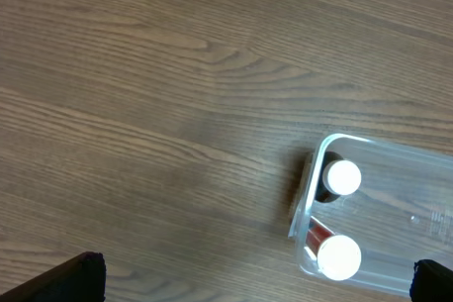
Give me the range from the camera to the white cap at [338, 255].
Options: 0.10 meters | 0.24 meters | 0.38 meters | 0.16 meters
Answer: 0.24 meters
How wide is the white cap at [338, 255] from the gripper's point of view? (in m) No need to be exact.
Answer: 0.03 meters
